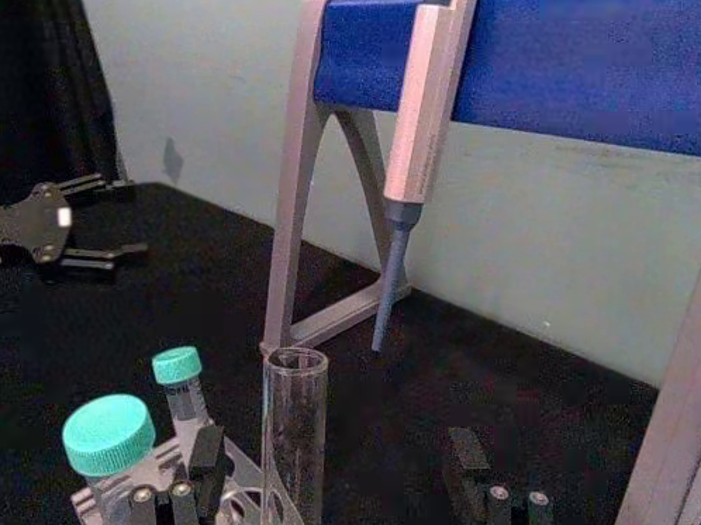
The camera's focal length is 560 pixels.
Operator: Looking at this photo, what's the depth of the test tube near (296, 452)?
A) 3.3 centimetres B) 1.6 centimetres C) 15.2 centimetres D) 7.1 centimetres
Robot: C
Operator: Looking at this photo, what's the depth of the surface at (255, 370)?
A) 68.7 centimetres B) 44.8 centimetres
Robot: B
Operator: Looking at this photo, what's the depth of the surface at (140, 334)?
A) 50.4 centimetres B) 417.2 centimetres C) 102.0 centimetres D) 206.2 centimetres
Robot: A
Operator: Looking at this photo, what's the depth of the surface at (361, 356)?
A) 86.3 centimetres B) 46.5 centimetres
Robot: B
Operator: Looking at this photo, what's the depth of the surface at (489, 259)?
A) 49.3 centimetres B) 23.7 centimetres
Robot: A
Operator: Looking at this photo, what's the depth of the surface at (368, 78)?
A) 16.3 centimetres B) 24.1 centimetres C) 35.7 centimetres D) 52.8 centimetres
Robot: C
